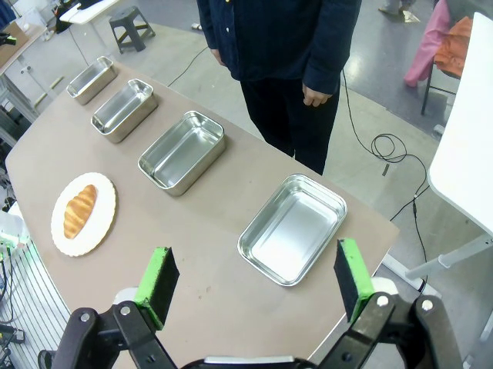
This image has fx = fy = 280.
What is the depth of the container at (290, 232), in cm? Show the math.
Physical size ≈ 18.4 cm
Opposite edges: (261, 271), (324, 187)
Size in pixels = √((324 - 261)² + (271 - 187)²) = 105 px
Distance from the camera = focal length · physical size / size in pixels = 280 · 18.4 / 105 = 49.1 cm
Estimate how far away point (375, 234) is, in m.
0.480
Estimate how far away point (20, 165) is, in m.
0.759
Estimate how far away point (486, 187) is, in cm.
46.8
